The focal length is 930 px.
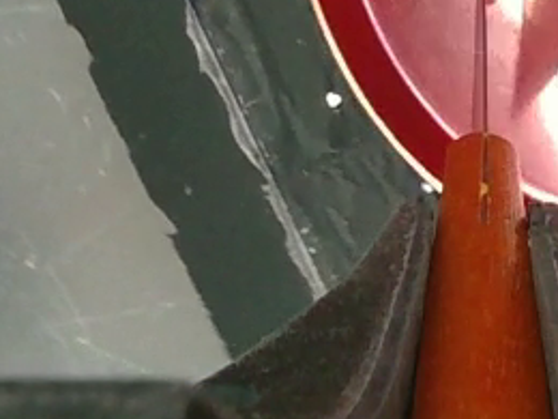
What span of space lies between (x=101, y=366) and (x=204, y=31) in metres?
0.166

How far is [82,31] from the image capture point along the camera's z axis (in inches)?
16.37

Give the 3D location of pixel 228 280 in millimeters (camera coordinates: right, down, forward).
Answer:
(-19, 30, 424)

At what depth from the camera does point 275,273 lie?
16.32 inches

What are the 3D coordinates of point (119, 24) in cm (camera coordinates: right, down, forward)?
(-6.5, -7.8, 40.8)

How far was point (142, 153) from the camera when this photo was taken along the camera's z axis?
0.422 m

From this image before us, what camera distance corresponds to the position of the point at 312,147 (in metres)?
0.393

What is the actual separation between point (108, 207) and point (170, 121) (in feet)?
0.170

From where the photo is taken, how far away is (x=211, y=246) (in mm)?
423

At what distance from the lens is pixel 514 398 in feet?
0.313

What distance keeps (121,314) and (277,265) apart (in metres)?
0.082

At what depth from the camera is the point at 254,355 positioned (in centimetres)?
8.9

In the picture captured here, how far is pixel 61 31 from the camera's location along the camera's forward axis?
42.0 cm

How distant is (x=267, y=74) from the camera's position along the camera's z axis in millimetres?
391

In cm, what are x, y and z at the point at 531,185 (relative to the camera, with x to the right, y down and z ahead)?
(9.8, -0.8, 35.5)

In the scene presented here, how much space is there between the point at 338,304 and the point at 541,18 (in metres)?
0.262
